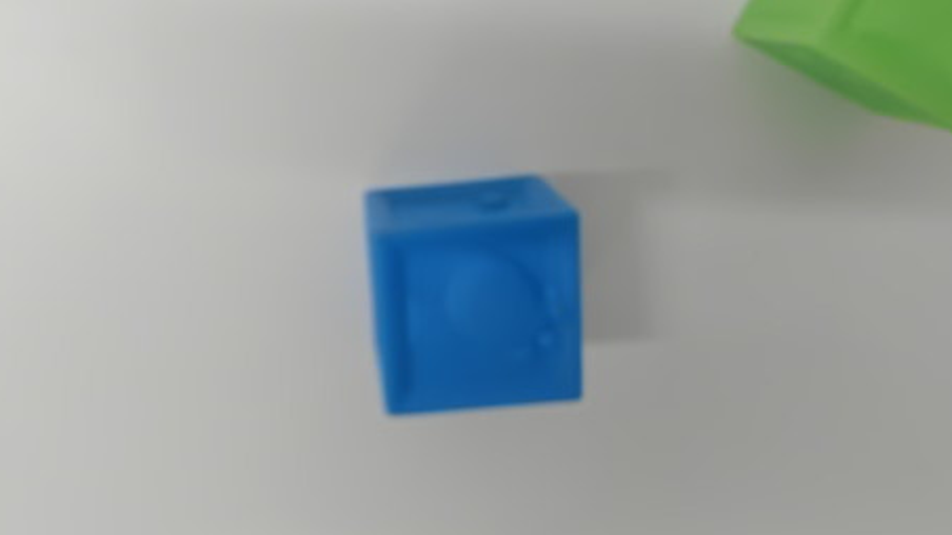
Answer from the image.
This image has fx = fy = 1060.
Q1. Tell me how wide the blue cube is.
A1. 5.4 centimetres

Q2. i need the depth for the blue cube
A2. 28.4 centimetres

